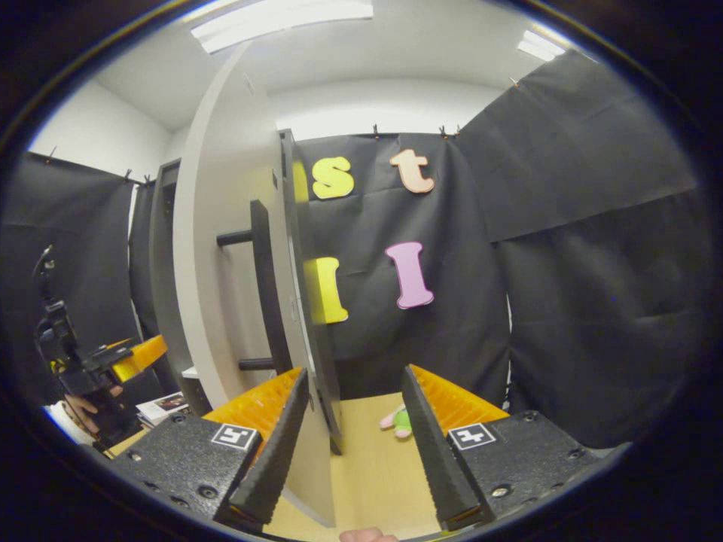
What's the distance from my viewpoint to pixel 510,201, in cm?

82.7 cm

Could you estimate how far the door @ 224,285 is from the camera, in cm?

14.7 cm

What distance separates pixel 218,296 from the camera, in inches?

5.3 in

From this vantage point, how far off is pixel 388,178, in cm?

108.5 cm

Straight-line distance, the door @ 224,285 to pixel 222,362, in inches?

2.3 in

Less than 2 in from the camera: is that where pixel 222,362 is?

No

